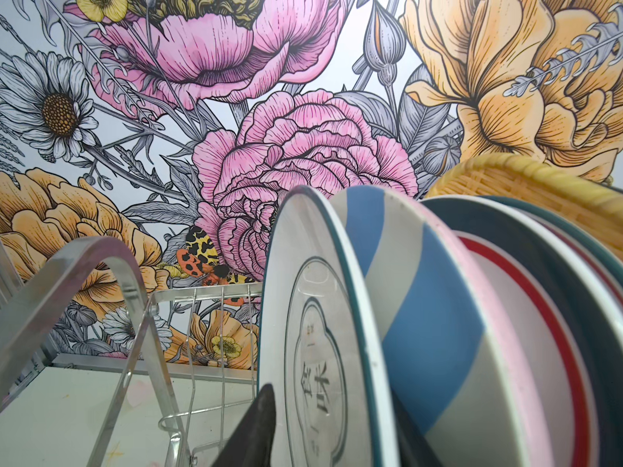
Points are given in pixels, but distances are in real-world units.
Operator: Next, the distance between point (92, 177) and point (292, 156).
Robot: Roughly 27.8 cm.
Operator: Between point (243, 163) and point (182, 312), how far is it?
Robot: 28.6 cm
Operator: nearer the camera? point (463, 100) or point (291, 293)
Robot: Point (291, 293), I think.
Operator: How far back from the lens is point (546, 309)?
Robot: 10.2 cm or so.
